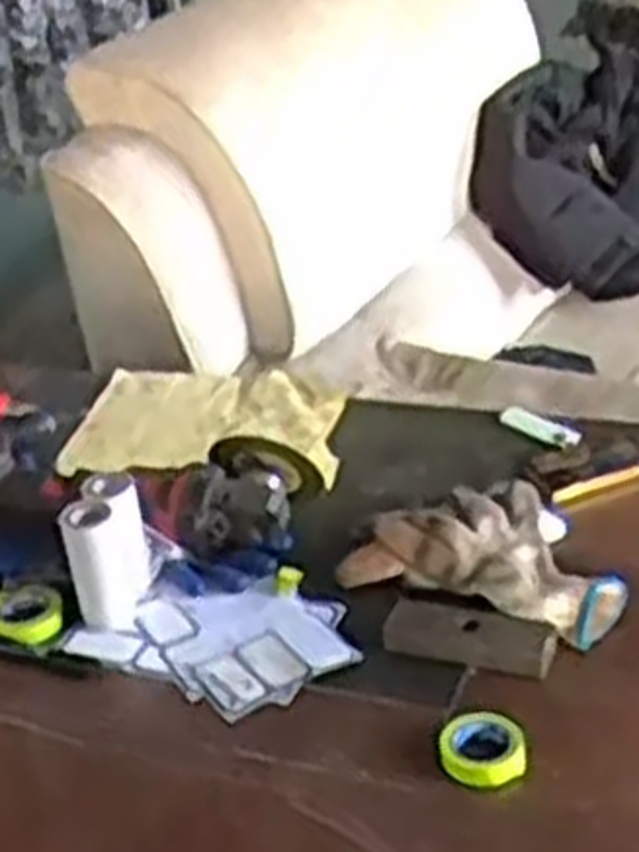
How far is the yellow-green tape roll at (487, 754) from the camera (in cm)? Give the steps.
Opposite edges: (435, 751), (528, 751)
Physical size ≈ 6.1 cm
Apparent size = 528 - 435 = 93 px
Focal length ≈ 1480 px
Distance from the camera = focal length * physical size / apparent size = 1480 * 6.1 / 93 = 97.1 cm
